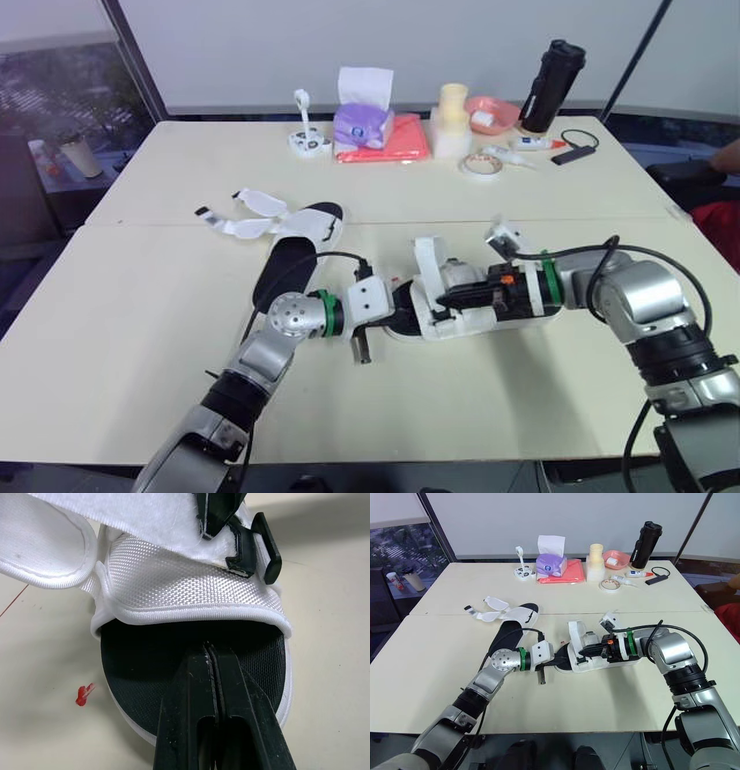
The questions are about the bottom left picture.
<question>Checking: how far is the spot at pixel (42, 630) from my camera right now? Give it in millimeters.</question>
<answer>177mm.</answer>
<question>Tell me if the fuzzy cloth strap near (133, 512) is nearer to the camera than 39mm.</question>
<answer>No.</answer>
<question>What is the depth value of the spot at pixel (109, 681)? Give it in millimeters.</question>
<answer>111mm.</answer>
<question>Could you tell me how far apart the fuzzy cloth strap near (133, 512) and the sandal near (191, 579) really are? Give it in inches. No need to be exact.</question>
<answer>1in.</answer>
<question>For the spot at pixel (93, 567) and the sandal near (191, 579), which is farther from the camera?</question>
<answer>The spot at pixel (93, 567).</answer>
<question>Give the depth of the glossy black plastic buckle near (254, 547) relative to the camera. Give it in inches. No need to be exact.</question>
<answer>4in.</answer>
